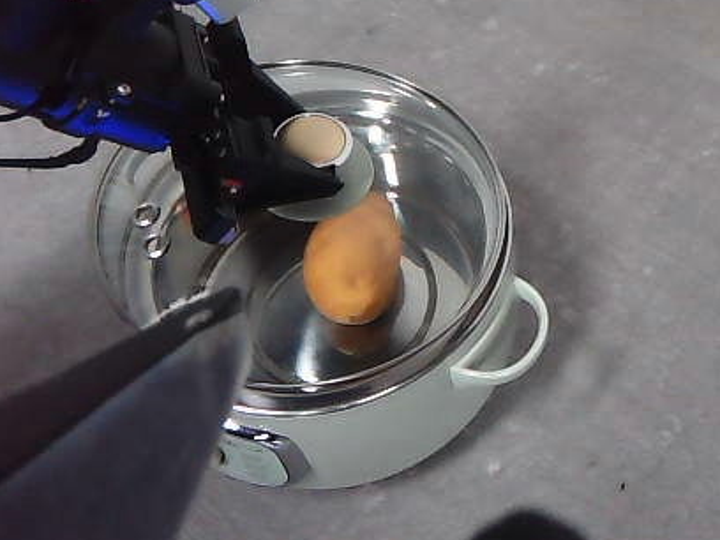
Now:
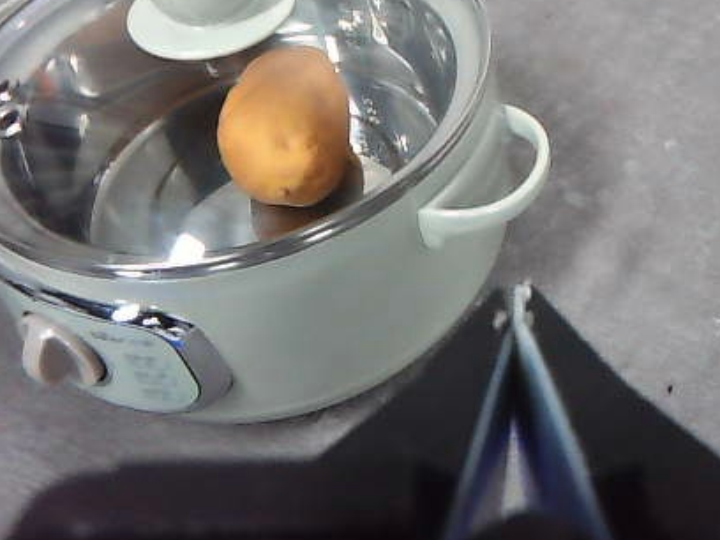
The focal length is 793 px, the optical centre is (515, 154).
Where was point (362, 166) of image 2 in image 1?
[404, 275]
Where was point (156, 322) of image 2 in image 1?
[264, 437]
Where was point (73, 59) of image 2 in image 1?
hidden
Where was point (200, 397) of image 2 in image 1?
[287, 481]
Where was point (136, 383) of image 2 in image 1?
[245, 469]
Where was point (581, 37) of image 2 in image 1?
[587, 160]
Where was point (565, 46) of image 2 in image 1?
[574, 167]
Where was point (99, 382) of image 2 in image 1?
[220, 463]
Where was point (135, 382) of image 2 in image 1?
[244, 468]
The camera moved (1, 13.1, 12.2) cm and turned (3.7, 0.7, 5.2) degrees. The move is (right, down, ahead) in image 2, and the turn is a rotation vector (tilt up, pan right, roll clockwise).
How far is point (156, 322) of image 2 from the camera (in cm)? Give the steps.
Same point in image 1: (264, 437)
Lens distortion: small
Without the rotation = (264, 437) rotated by (-3.7, -0.7, -5.2) degrees = (276, 520)
Parallax in y = 520 - 322 = 198 px
Pixels from centre = 520 - 154 = 366 px
Depth = (focal length * move down - pixels from centre * move ahead) / parallax = (793 * 13.1 - 366 * 12.2) / 198 = (10388.3 - 4465.2) / 198 = 5923.1 / 198 = 29.9 cm
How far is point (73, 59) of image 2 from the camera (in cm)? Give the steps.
Same point in image 1: hidden, so can't triangulate
Estimated depth ≈ 40.0 cm
